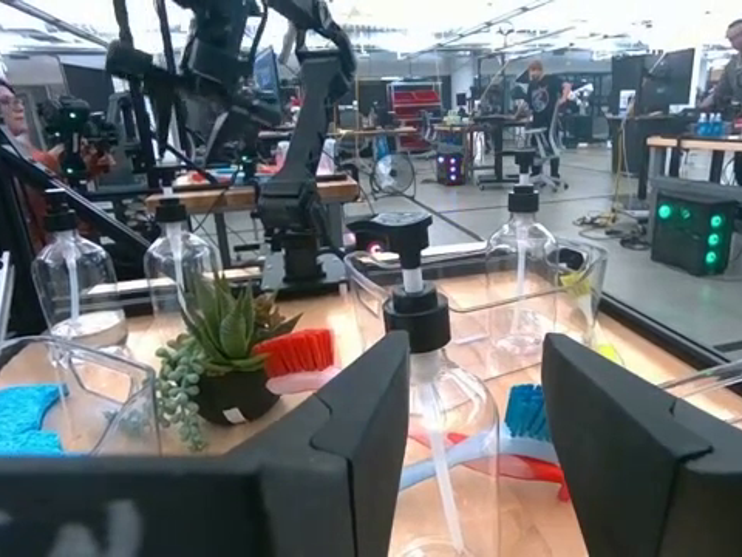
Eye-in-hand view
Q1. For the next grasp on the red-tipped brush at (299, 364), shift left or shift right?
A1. Left, that's it.

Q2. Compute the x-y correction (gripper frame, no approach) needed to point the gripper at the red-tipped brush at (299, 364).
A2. Move 11.0 cm to the left and 14.7 cm down.

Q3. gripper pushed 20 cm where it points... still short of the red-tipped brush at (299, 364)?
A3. Yes

